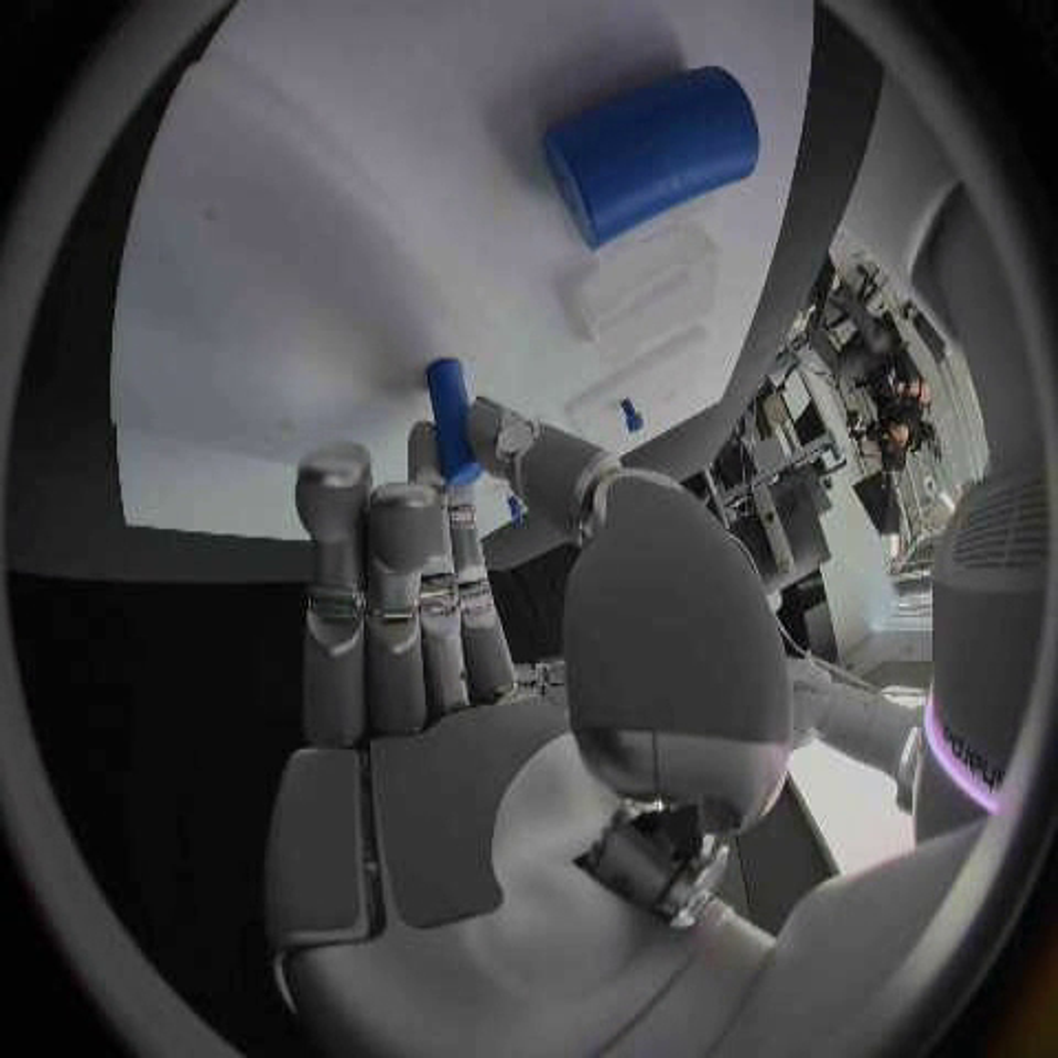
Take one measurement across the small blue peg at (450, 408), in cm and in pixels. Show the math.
Actual span ≈ 4.7 cm
Endpoints: (444, 358), (461, 484)
Span in pixels = sqrt((461 - 444)^2 + (484 - 358)^2) = 127 px
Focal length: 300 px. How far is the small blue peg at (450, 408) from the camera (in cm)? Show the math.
Distance from the camera = focal length * actual span / span in pixels = 300 * 4.7 / 127 = 11.1 cm
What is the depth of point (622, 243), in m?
0.10
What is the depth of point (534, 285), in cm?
11.1
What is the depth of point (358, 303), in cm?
8.4
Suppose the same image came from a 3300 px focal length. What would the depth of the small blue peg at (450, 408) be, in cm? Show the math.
Distance from the camera = focal length * actual span / span in pixels = 3300 * 4.7 / 127 = 122.1 cm
